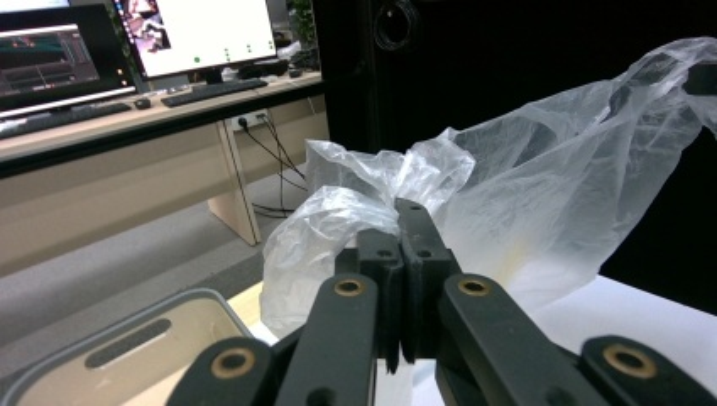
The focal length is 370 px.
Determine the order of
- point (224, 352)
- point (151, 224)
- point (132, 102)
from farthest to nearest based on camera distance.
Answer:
point (151, 224) > point (132, 102) > point (224, 352)

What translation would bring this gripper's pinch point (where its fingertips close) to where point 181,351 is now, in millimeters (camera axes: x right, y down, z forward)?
(-215, 164, 310)

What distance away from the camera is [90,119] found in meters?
1.422

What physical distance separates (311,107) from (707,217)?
1523mm

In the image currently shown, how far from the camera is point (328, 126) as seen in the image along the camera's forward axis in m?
1.512

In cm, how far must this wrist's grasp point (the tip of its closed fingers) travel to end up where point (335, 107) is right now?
141.8

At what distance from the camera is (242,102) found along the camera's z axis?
113.2 centimetres

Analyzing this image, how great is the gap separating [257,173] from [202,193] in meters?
0.273

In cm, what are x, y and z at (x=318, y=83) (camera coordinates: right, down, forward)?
(-14.5, -43.8, 134.2)

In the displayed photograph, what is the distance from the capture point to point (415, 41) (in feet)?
4.098

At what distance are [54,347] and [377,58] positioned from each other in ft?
5.513

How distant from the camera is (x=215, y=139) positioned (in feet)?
5.286

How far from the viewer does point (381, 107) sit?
4.793 feet

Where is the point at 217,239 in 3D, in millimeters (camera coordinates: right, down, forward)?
(-787, 200, 2046)

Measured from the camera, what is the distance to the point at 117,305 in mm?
1619

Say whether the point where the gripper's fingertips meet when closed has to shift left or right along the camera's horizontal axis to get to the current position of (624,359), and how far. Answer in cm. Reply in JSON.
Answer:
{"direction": "right", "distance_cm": 3.0}

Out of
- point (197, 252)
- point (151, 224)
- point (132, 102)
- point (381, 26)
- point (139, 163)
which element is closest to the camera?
point (381, 26)

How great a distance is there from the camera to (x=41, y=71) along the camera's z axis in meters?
1.444

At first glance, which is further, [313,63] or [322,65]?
[313,63]

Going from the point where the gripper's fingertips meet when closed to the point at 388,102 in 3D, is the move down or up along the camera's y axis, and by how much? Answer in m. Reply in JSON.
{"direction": "up", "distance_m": 0.413}

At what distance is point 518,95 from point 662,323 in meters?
0.841

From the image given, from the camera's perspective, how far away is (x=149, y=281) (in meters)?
1.747

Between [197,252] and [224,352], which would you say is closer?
[224,352]

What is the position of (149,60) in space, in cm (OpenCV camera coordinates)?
(-91.5, -62.9, 159.7)

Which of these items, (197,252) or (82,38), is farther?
(197,252)

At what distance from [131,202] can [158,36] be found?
2.382ft

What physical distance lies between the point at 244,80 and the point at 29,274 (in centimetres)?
149.8
